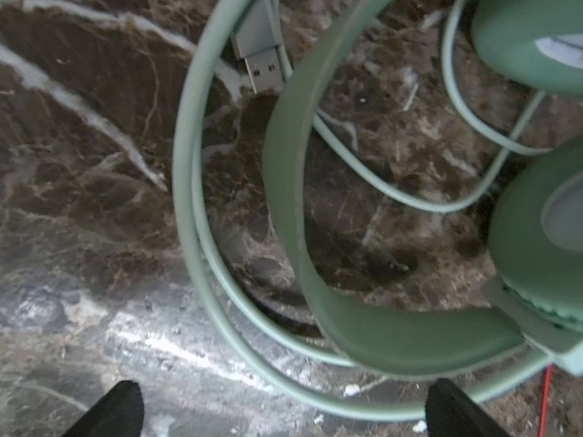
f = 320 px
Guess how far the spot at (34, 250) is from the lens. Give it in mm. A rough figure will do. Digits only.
113
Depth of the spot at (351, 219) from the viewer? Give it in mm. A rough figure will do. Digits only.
153
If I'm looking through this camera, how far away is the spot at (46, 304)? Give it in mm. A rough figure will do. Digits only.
118
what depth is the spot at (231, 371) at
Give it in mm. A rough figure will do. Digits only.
150
